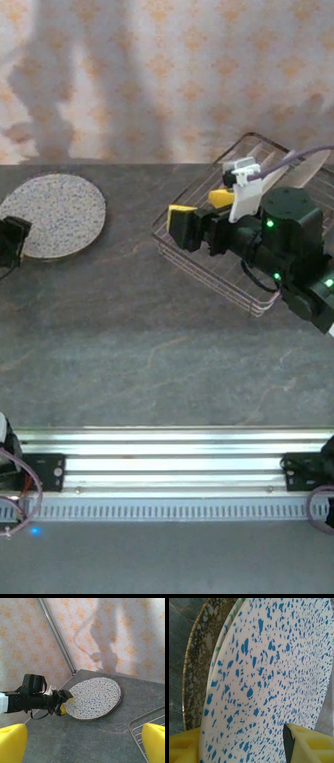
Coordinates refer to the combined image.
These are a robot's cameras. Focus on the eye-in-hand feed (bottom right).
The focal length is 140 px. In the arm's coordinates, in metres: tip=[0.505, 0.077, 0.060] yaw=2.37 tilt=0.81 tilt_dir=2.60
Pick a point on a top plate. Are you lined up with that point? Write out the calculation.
Top plate: pixel (277, 666)
Spot straight below the gripper: (240, 725)
Error right in the picture ≈ 0.051 m
Error up in the picture ≈ 0.036 m
Picture right, in the arm's axes = (cos(yaw), sin(yaw)) = (cos(2.37), sin(2.37)) = (-0.717, 0.697)
Picture up, in the arm's axes = (-sin(yaw), cos(yaw)) = (-0.697, -0.717)
Move = error right * picture right + error up * picture up = 0.051 * (-0.717, 0.697) + 0.036 * (-0.697, -0.717) = (-0.062, 0.010) m
Target = tip + move = (0.505, 0.077) + (-0.062, 0.010) = (0.443, 0.087) m
Length of the move = sqrt((-0.062)^2 + 0.010^2) = 0.063 m
Lined up (within 0.02 m)? 0.063 >= 0.02, so no
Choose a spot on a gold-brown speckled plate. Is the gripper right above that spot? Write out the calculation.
Gold-brown speckled plate: pixel (196, 677)
Spot straight below the gripper: (240, 725)
Error right in the picture ≈ -0.021 m
Error up in the picture ≈ 0.038 m
Picture right, in the arm's axes = (cos(yaw), sin(yaw)) = (cos(2.37), sin(2.37)) = (-0.717, 0.697)
Picture up, in the arm's axes = (-sin(yaw), cos(yaw)) = (-0.697, -0.717)
Move = error right * picture right + error up * picture up = -0.021 * (-0.717, 0.697) + 0.038 * (-0.697, -0.717) = (-0.011, -0.042) m
Target = tip + move = (0.505, 0.077) + (-0.011, -0.042) = (0.494, 0.035) m
Length of the move = sqrt((-0.011)^2 + (-0.042)^2) = 0.043 m
Lined up (within 0.02 m)? 0.043 >= 0.02, so no
